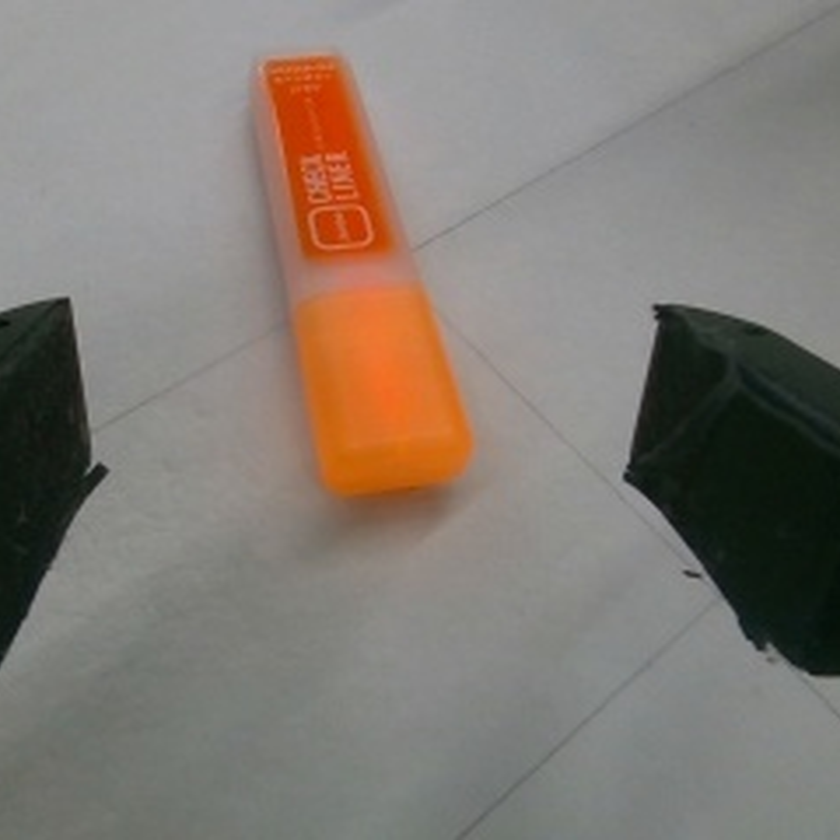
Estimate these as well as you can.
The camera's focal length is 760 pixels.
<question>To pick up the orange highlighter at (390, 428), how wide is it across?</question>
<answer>around 2.4 centimeters</answer>
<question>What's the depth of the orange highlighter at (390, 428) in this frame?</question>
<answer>around 12.7 centimeters</answer>
